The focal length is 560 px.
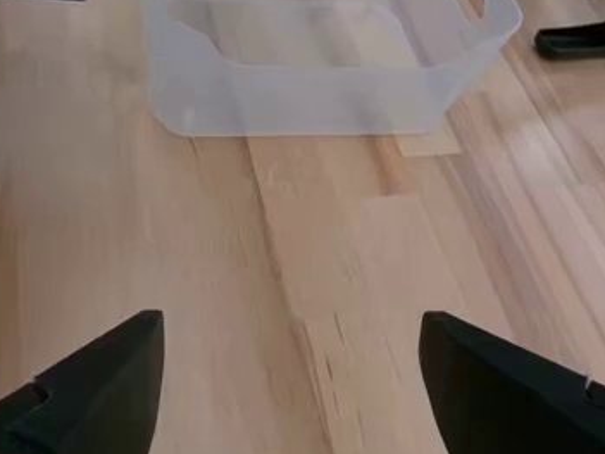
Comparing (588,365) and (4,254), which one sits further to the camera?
(588,365)

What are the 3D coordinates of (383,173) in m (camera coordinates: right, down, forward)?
(0.046, -0.031, 0.333)

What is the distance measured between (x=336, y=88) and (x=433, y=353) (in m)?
0.218

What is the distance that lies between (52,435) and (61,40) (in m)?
0.330

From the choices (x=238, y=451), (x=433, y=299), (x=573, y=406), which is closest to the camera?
(x=573, y=406)

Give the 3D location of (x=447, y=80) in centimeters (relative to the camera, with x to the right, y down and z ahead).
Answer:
(7.9, -8.1, 31.9)

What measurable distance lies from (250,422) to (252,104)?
15.9 centimetres

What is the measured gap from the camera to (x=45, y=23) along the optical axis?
0.336 meters

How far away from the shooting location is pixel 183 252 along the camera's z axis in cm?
27.4

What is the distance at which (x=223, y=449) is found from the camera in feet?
0.753

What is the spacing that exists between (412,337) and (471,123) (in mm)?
163

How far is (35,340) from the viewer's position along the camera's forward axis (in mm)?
233

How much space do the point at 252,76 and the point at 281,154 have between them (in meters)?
0.057

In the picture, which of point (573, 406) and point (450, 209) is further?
point (450, 209)

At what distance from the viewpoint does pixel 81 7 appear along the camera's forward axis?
13.84 inches

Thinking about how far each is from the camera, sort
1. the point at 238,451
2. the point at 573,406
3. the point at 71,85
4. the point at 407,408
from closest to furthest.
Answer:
the point at 573,406 < the point at 238,451 < the point at 407,408 < the point at 71,85

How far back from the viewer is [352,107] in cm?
31.8

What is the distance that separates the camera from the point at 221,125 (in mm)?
307

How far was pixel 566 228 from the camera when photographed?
0.343 meters

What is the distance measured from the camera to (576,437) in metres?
0.067

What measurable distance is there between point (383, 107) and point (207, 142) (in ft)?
0.334

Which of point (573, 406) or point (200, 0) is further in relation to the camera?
point (200, 0)

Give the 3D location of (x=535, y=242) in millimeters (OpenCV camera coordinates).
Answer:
(131, 9, 332)
